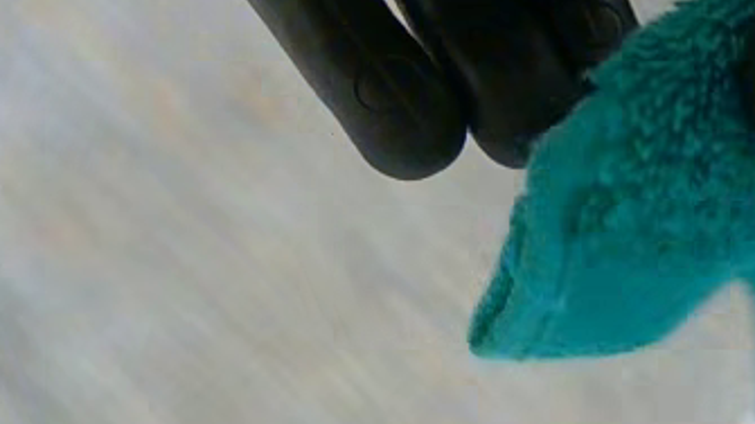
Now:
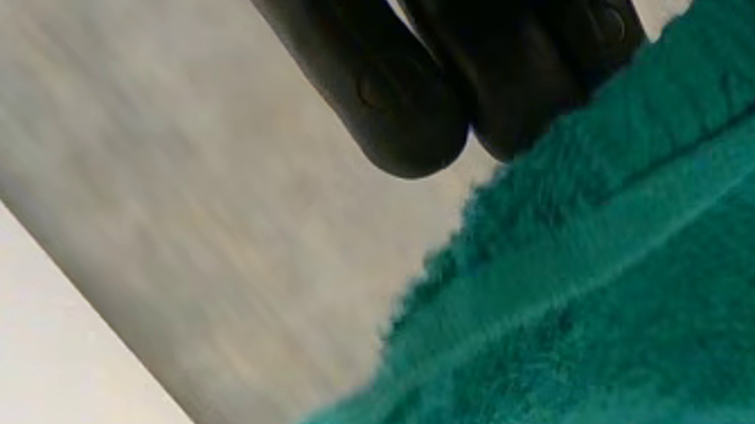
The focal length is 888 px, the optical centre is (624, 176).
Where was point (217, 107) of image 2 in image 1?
[149, 391]
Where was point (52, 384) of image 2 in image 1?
out of view
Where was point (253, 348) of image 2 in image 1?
out of view
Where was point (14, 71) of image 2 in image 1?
out of view
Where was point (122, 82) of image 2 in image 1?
[37, 376]
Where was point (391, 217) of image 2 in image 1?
out of view
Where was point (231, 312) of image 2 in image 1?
out of view
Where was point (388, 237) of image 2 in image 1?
out of view
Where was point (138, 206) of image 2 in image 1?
out of view
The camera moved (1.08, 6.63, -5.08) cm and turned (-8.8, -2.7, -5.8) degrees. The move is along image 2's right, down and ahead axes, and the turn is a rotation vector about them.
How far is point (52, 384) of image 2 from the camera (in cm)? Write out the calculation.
Same point in image 1: out of view, so can't triangulate
Estimated depth ≈ 56.3 cm
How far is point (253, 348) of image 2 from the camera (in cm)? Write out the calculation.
Same point in image 1: out of view, so can't triangulate
Estimated depth ≈ 66.0 cm
